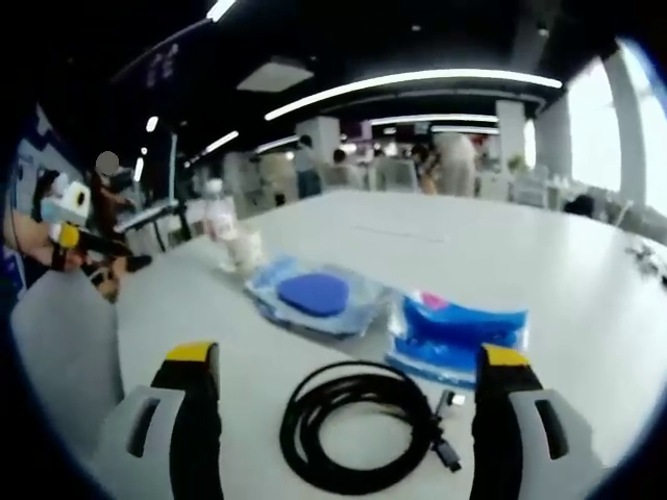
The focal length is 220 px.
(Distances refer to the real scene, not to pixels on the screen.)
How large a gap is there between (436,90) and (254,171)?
184.76 inches

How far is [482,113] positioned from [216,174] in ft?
21.726

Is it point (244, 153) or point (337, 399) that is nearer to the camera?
point (337, 399)

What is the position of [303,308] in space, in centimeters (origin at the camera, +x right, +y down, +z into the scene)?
(-5.0, 7.1, 25.8)

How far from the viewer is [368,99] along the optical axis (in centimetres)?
429.9

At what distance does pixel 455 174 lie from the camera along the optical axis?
7.322 feet

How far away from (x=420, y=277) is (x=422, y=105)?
19.074 feet

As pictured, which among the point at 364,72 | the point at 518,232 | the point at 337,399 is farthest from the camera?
the point at 364,72

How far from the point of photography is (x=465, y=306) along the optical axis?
0.783 ft

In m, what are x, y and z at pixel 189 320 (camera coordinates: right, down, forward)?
(-0.223, 0.100, 0.248)

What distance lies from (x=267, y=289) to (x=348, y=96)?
5477 millimetres

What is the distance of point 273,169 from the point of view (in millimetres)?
4747

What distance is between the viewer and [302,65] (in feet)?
7.737

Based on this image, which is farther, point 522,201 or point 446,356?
point 522,201

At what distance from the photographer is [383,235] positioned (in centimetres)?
50.0

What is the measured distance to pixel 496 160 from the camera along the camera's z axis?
13.350 feet

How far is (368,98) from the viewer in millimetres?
4277

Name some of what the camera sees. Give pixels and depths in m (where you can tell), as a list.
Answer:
- packet [459, 333]: 0.176 m
- cable [354, 422]
- cup [247, 250]: 0.329 m
- pouch [313, 295]: 0.277 m
